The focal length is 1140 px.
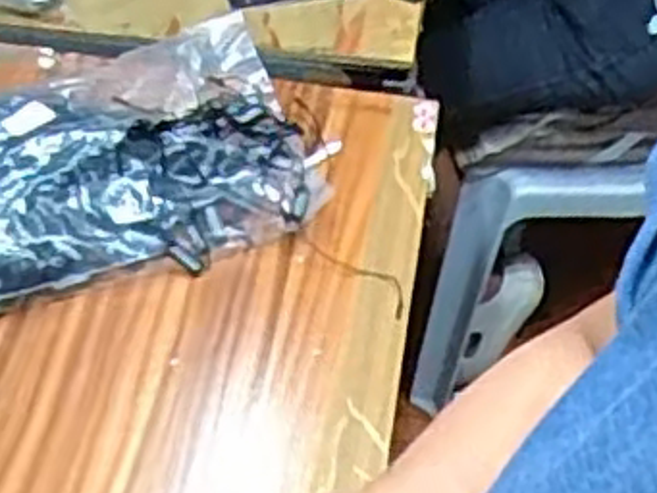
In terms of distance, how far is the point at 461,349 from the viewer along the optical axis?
67.62 inches

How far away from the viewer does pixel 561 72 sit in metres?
1.332

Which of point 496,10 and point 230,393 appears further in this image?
point 496,10

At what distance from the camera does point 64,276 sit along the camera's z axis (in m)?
0.685

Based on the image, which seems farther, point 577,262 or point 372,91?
point 577,262

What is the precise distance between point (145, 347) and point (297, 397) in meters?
0.097

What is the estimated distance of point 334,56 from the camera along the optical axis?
85.7 centimetres

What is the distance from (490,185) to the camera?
60.31 inches

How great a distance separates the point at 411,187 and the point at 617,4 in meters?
0.661

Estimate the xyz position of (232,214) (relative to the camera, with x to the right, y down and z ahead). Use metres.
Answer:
(-0.062, -0.021, 0.735)

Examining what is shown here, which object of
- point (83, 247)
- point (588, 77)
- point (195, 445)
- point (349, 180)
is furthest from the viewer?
point (588, 77)

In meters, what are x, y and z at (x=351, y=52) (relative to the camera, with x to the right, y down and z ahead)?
(0.017, -0.145, 0.857)

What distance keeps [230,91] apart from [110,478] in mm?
300

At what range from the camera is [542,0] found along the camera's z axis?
1.368 m

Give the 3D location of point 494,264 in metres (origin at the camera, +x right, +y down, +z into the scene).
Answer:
(0.237, 0.026, 1.643)

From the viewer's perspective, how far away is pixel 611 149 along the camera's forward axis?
59.84 inches

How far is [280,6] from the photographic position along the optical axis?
35.92 inches

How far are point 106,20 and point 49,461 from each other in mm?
411

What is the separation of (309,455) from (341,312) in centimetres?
10.9

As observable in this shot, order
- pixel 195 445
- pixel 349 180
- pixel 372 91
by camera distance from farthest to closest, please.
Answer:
pixel 372 91 > pixel 349 180 > pixel 195 445

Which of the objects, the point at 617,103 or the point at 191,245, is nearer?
the point at 191,245

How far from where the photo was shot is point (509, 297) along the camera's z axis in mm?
1696

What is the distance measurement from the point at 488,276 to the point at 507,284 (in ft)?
0.178
